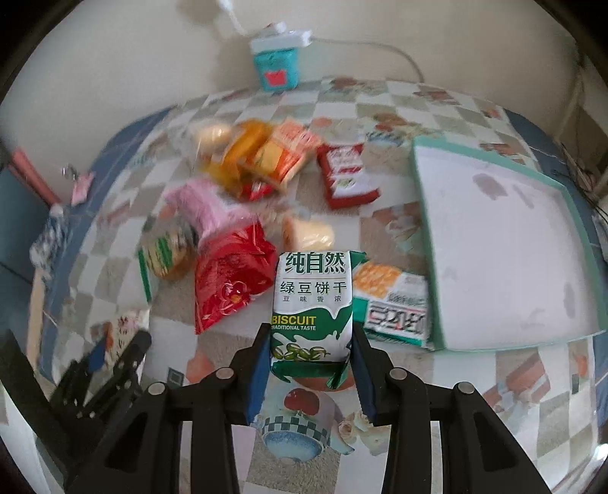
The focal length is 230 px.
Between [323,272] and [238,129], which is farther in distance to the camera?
[238,129]

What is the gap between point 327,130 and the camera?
0.937ft

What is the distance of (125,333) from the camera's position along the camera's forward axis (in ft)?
0.54

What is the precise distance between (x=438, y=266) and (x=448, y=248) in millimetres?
24

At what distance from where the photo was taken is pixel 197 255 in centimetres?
21.7

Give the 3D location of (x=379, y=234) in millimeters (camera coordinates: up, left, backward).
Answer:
(31, -66, -208)

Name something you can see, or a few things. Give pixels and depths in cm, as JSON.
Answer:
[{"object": "teal tray", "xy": [507, 253], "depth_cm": 18.0}, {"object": "green-and-white biscuit pack", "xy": [312, 289], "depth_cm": 11.5}, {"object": "green-and-orange packet", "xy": [391, 300], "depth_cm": 15.6}]

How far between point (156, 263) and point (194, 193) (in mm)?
80

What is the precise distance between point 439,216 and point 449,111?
0.918 ft

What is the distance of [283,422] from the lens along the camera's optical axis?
15.1 cm

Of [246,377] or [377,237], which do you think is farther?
[377,237]

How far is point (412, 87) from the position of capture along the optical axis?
0.34m

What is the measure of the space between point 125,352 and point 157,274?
0.278 ft

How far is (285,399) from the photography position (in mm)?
158

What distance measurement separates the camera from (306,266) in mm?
122

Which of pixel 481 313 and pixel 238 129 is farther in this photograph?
pixel 238 129

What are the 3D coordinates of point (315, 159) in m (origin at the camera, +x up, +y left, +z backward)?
(0.131, -0.009, -0.260)

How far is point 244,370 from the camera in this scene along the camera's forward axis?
0.268ft
